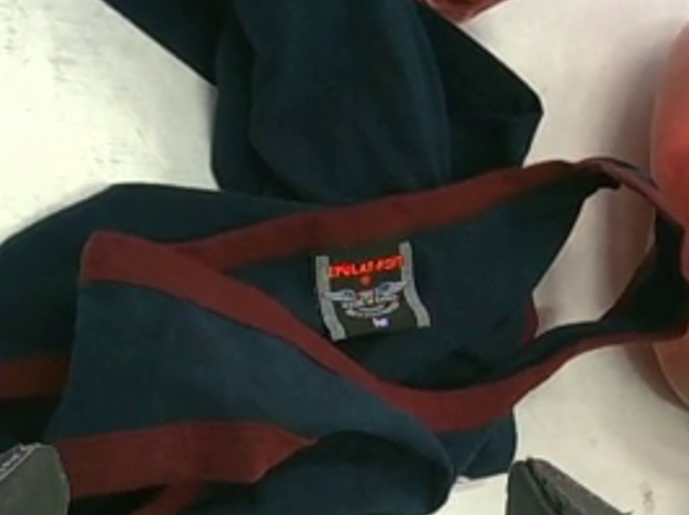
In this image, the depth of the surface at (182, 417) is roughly 29 cm.
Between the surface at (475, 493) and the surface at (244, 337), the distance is 24 cm.
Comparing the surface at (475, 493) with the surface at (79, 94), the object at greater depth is the surface at (475, 493).
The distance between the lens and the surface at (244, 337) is 32 cm.
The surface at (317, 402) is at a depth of 31 cm.
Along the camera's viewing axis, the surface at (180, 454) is 29 cm out.
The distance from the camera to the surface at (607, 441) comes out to 58 cm.
